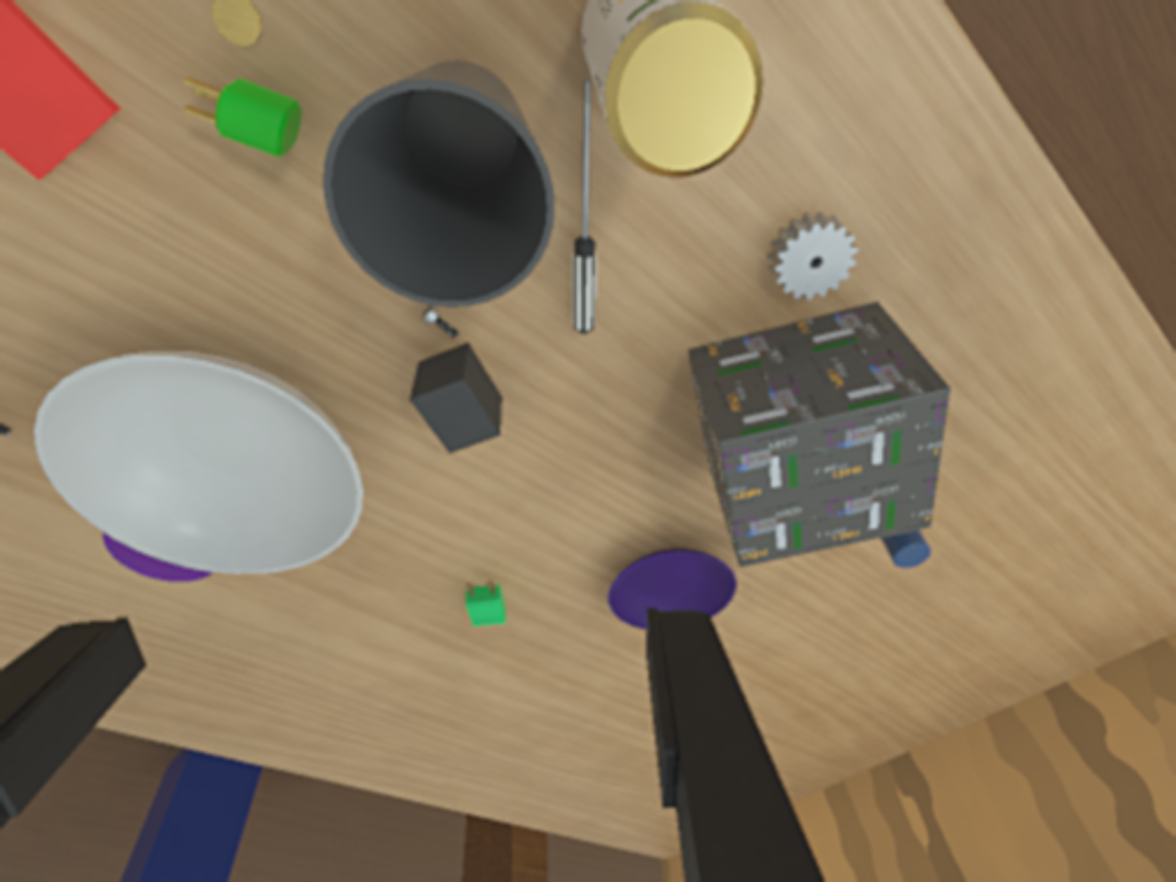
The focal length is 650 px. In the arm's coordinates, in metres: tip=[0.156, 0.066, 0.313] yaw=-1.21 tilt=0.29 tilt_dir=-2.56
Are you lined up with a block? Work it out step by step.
Block: at (458, 398)
Where the gripper would land: (492, 83)
Gap right in the image ≈ -0.040 m
Gap up in the image ≈ -0.162 m
Image right, in the arm's axes = (cos(yaw), sin(yaw)) = (cos(-1.21), sin(-1.21)) = (0.353, -0.936)
Image up, in the arm's axes = (-sin(yaw), cos(yaw)) = (0.936, 0.353)
Move = gap right × image right + gap up × image up = -0.040 × (0.353, -0.936) + (-0.162) × (0.936, 0.353) = (-0.166, -0.020) m
New position = tip + move = (0.156, 0.066) + (-0.166, -0.020) = (-0.010, 0.046) m
Distance to move = √((-0.166)² + (-0.020)²) = 0.167 m
Lined up (within 0.02 m)? 0.167 ≥ 0.02, so no
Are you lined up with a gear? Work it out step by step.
Gear: at (811, 256)
Where the gripper would land: (492, 83)
Gap right in the image ≈ 0.174 m
Gap up in the image ≈ -0.094 m
Image right, in the arm's axes = (cos(yaw), sin(yaw)) = (cos(-1.21), sin(-1.21)) = (0.353, -0.936)
Image up, in the arm's axes = (-sin(yaw), cos(yaw)) = (0.936, 0.353)
Move = gap right × image right + gap up × image up = 0.174 × (0.353, -0.936) + (-0.094) × (0.936, 0.353) = (-0.027, -0.196) m
New position = tip + move = (0.156, 0.066) + (-0.027, -0.196) = (0.129, -0.130) m
Distance to move = √((-0.027)² + (-0.196)²) = 0.198 m
Lined up (within 0.02 m)? 0.198 ≥ 0.02, so no
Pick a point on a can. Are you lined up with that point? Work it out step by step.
Can: at (674, 81)
Where the gripper would land: (492, 83)
Gap right in the image ≈ 0.067 m
Gap up in the image ≈ 0.024 m
Image right, in the arm's axes = (cos(yaw), sin(yaw)) = (cos(-1.21), sin(-1.21)) = (0.353, -0.936)
Image up, in the arm's axes = (-sin(yaw), cos(yaw)) = (0.936, 0.353)
Move = gap right × image right + gap up × image up = 0.067 × (0.353, -0.936) + 0.024 × (0.936, 0.353) = (0.046, -0.054) m
New position = tip + move = (0.156, 0.066) + (0.046, -0.054) = (0.202, 0.012) m
Distance to move = √(0.046² + (-0.054)²) = 0.071 m
Lined up (within 0.02 m)? 0.071 ≥ 0.02, so no
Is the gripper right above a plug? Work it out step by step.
Plug: at (251, 115)
Where the gripper would land: (492, 83)
Gap right in the image ≈ -0.109 m
Gap up in the image ≈ -0.003 m
Image right, in the arm's axes = (cos(yaw), sin(yaw)) = (cos(-1.21), sin(-1.21)) = (0.353, -0.936)
Image up, in the arm's axes = (-sin(yaw), cos(yaw)) = (0.936, 0.353)
Move = gap right × image right + gap up × image up = -0.109 × (0.353, -0.936) + (-0.003) × (0.936, 0.353) = (-0.041, 0.101) m
New position = tip + move = (0.156, 0.066) + (-0.041, 0.101) = (0.115, 0.167) m
Distance to move = √((-0.041)² + 0.101²) = 0.109 m
Lined up (within 0.02 m)? 0.109 ≥ 0.02, so no
